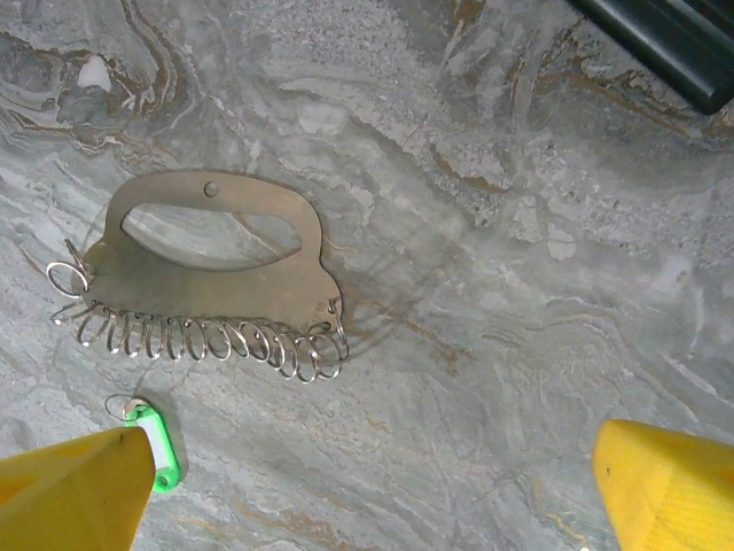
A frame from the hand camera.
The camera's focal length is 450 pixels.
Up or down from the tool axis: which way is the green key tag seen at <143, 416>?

down

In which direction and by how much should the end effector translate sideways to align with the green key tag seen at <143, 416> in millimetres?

122 mm to the left

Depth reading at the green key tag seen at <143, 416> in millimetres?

241 mm

